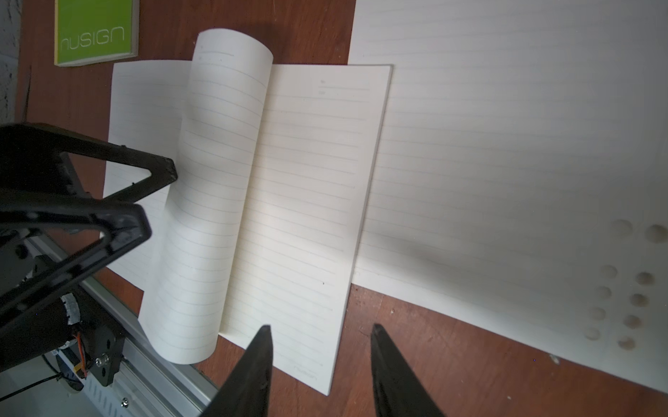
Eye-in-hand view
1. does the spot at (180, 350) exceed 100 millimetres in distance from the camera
yes
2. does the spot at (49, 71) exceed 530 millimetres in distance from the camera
no
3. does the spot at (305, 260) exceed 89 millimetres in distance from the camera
yes
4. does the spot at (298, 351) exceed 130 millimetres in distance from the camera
yes
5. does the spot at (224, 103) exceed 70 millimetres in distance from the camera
yes
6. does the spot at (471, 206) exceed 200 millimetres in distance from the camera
no
